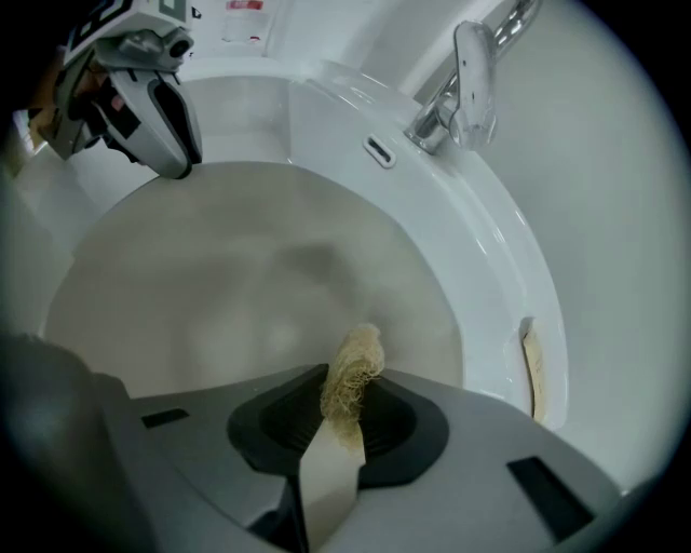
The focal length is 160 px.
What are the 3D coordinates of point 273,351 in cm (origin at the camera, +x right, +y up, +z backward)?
(-7.0, -7.0, -14.9)

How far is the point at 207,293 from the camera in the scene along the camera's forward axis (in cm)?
13.3

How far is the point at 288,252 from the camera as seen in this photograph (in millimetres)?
187

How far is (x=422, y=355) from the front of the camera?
0.133 m

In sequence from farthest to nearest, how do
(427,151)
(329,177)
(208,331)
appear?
(329,177)
(427,151)
(208,331)

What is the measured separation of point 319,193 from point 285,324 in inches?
5.68

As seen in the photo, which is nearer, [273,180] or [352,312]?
[273,180]

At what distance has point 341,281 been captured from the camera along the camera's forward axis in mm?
197

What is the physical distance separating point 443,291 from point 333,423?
139 millimetres

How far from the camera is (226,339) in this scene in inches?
5.12

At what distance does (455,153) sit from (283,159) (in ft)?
0.885

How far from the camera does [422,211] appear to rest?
0.462 feet

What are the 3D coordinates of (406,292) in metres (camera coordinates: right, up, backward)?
(0.065, -0.011, -0.162)

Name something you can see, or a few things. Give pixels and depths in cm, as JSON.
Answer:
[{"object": "straw-coloured loofah scrubber", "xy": [353, 367], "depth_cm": 8.7}]

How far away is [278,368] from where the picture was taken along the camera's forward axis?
144 mm

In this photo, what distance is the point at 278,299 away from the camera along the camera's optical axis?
0.565 feet

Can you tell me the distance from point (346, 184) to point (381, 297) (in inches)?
6.02

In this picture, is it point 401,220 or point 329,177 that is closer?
point 401,220
